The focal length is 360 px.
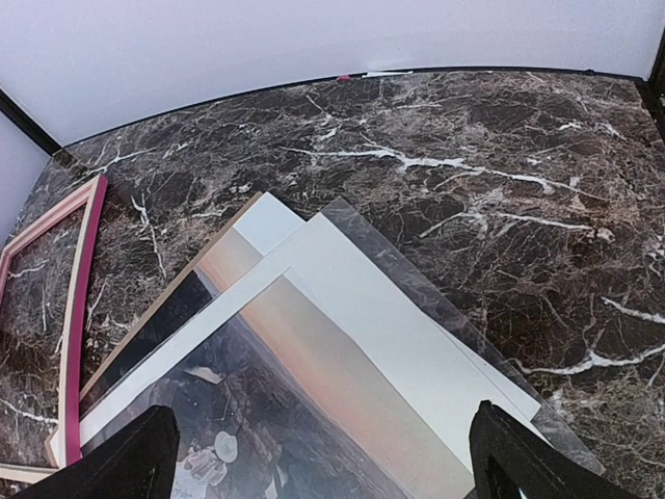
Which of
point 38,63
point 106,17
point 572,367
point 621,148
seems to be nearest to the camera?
point 572,367

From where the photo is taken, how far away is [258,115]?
428 mm

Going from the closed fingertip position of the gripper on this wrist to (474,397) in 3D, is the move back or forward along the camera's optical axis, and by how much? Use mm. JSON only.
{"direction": "forward", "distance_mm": 115}

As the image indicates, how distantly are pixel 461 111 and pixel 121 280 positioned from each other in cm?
42.0

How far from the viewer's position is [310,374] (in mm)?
251

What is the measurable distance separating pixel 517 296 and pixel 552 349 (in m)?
0.05

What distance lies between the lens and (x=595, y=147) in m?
0.26

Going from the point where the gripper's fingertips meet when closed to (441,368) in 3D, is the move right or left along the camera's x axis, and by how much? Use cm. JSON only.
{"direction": "right", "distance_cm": 8.0}

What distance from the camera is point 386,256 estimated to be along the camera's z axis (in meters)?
0.28

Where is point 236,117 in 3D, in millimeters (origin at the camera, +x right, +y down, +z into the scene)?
(-115, -176, 442)

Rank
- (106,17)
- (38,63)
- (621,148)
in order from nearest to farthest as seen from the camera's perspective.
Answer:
(621,148) < (106,17) < (38,63)

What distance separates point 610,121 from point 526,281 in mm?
215

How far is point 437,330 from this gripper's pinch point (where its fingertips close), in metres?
0.17

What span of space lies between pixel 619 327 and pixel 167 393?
370 mm

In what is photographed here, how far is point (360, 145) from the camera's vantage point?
34.8 cm

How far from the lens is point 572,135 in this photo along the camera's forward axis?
275 millimetres

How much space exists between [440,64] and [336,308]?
0.33 meters

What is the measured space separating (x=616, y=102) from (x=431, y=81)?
0.22 metres

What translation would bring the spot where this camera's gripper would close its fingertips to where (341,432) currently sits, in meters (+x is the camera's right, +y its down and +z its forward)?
(0.012, 0.074, 0.130)

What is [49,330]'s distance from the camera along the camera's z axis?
1.249 ft

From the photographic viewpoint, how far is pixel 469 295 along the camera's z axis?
24.5 cm

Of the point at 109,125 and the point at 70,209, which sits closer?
the point at 70,209

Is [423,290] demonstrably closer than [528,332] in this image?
No

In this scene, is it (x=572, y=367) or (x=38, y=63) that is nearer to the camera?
(x=572, y=367)

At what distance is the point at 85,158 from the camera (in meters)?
0.57

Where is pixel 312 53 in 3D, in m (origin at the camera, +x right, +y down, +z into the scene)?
(-0.014, -0.255, 0.414)

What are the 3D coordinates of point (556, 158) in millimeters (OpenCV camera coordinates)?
(213, -84, 270)
